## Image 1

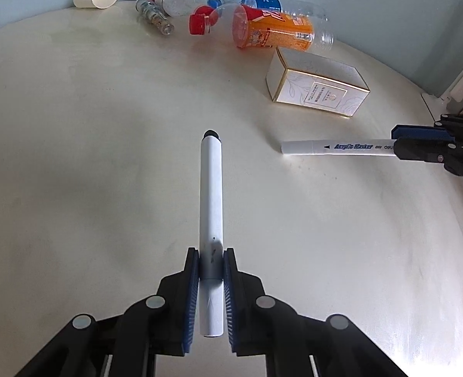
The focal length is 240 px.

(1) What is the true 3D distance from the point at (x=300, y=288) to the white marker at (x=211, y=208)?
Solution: I get 0.115 metres.
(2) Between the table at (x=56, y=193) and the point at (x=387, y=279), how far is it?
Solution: Close to 0.355 metres.
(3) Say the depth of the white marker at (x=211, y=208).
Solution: About 0.139 metres from the camera.
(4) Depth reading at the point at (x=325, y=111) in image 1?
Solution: The camera is 0.306 metres from the point at (x=325, y=111) in image 1.
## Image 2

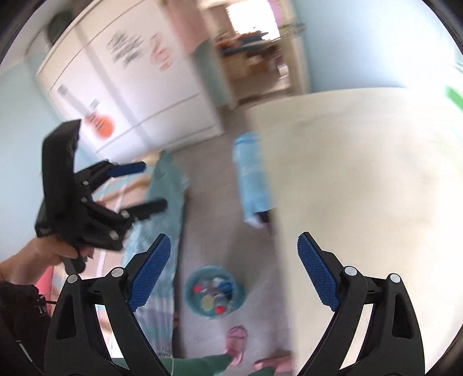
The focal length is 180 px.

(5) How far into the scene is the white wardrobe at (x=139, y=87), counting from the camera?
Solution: About 1.325 metres.
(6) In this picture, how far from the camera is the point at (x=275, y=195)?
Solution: Roughly 0.271 metres.
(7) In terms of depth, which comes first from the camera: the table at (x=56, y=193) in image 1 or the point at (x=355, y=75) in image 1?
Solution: The closer one is the table at (x=56, y=193) in image 1.
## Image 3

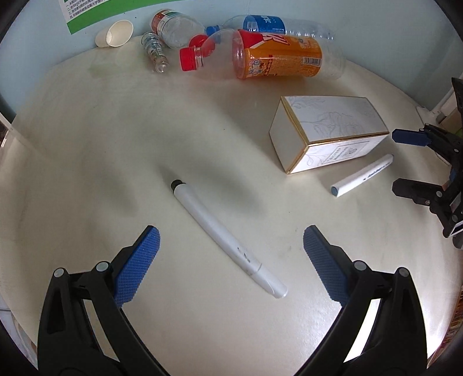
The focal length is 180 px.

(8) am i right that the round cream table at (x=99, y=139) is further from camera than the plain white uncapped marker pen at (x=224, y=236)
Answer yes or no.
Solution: yes
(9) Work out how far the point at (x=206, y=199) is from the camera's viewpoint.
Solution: 0.139 metres, roughly.
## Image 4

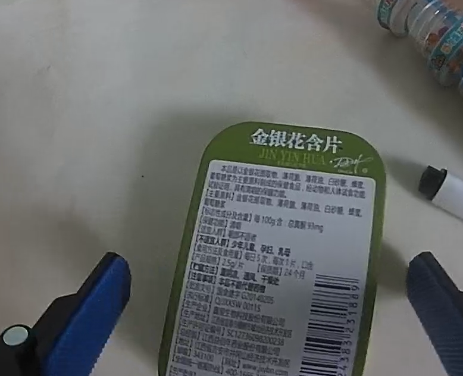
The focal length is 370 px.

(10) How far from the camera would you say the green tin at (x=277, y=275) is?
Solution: I'd estimate 0.095 metres.
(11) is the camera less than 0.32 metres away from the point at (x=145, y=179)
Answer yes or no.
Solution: yes
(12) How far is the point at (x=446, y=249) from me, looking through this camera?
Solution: It's roughly 0.106 metres from the lens.
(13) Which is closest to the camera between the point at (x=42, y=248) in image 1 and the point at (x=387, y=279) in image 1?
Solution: Pretty sure it's the point at (x=42, y=248) in image 1.
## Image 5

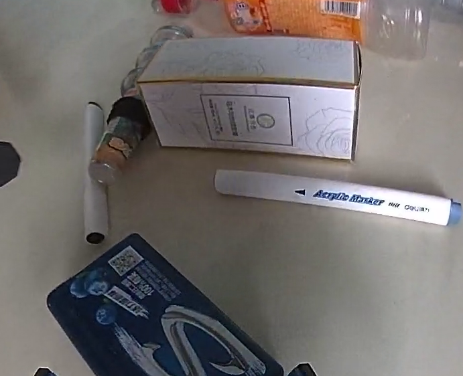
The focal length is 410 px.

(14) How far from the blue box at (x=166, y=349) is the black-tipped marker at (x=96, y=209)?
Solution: It's about 0.096 metres.
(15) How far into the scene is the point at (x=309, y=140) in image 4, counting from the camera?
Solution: Somewhere near 0.105 metres.
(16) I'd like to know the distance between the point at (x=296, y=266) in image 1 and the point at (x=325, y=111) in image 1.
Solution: Best guess: 0.220 metres.
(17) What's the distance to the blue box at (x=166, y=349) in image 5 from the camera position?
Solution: 0.132 metres.
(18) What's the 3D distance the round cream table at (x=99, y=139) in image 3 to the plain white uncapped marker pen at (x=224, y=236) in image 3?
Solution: My estimate is 0.169 metres.
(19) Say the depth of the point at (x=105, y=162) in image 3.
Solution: It's about 0.146 metres away.
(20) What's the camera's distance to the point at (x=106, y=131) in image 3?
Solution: Maybe 0.160 metres.
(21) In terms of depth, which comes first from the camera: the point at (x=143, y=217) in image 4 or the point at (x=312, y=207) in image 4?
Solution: The point at (x=312, y=207) in image 4 is closer.
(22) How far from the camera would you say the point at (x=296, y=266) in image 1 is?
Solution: It's 0.197 metres away.
